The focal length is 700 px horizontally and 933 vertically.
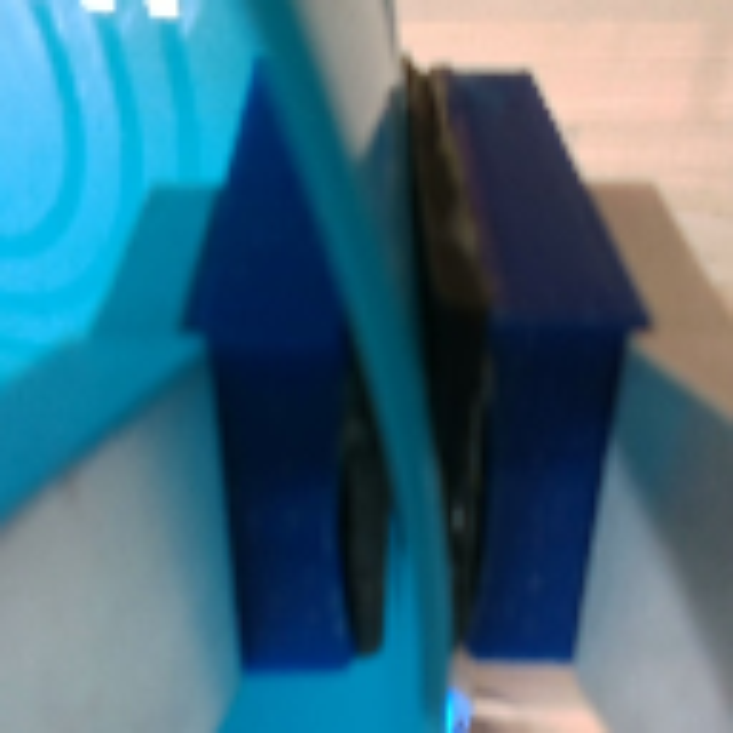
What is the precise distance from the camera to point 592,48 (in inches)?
12.64

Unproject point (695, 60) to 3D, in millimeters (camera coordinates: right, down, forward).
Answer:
(147, -102, 320)

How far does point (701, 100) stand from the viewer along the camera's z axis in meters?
0.329

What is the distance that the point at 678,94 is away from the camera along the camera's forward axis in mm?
329

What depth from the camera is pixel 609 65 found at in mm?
324

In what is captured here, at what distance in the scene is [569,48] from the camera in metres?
0.322

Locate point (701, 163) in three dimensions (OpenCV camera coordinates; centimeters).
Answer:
(16.1, -7.3, 34.4)

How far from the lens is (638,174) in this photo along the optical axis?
34.9 centimetres

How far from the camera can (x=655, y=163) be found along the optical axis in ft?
1.134

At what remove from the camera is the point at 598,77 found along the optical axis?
32.7 cm

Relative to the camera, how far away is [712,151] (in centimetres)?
34.1

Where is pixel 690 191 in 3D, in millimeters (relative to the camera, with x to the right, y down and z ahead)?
(159, -64, 352)
